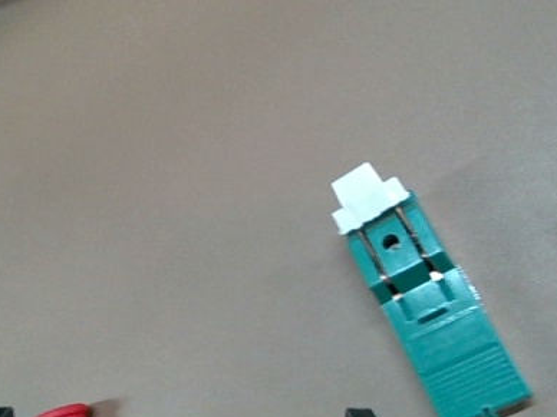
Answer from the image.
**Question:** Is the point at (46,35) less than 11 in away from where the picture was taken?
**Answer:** nope

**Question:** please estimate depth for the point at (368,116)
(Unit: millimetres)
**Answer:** 361

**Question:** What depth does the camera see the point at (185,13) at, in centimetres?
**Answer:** 44.6

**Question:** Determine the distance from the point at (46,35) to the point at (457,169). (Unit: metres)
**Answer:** 0.390

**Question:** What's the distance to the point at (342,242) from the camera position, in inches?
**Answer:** 13.6

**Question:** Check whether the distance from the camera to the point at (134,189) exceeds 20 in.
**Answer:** nope

